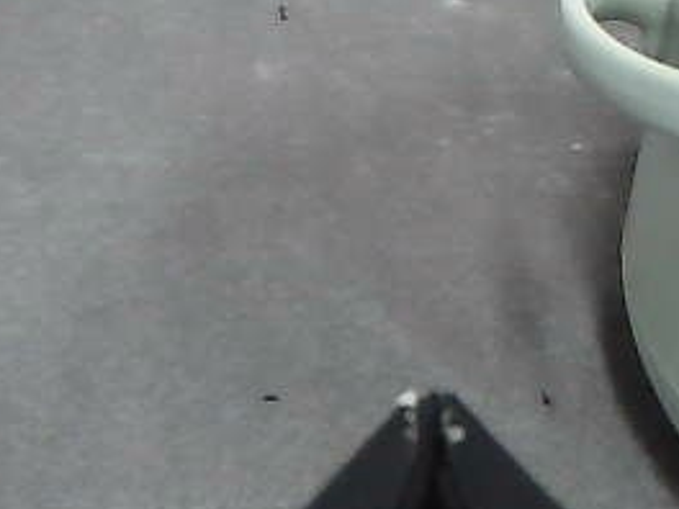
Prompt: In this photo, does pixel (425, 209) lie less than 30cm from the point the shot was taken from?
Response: no

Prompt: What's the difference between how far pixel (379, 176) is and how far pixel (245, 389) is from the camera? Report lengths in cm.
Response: Pixel (379, 176) is 8.4cm farther back.

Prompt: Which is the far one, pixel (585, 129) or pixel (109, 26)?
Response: Pixel (109, 26), I'd say.

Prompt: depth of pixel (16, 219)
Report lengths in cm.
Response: It's roughly 37.6cm from the lens.

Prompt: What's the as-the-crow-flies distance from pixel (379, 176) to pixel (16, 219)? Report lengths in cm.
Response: About 11.7cm, straight-line.

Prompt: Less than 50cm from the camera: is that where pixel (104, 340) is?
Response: yes

